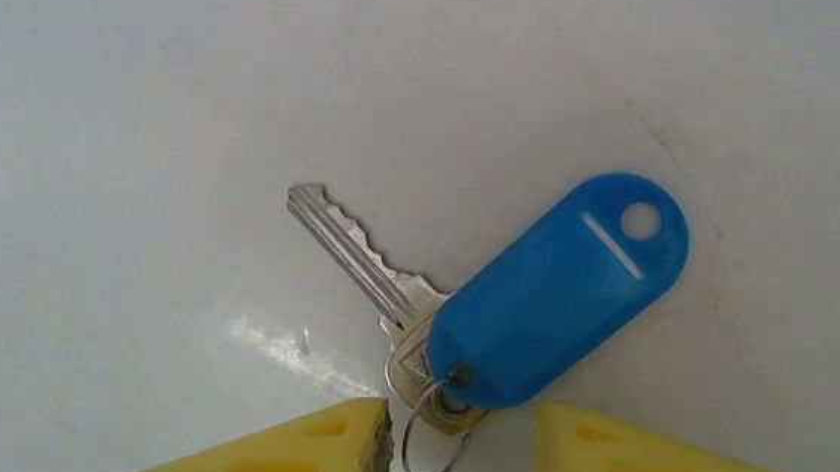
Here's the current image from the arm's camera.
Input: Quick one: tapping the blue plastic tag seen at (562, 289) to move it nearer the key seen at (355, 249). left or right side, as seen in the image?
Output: right
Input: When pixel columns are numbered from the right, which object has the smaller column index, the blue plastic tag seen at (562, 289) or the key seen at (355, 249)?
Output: the blue plastic tag
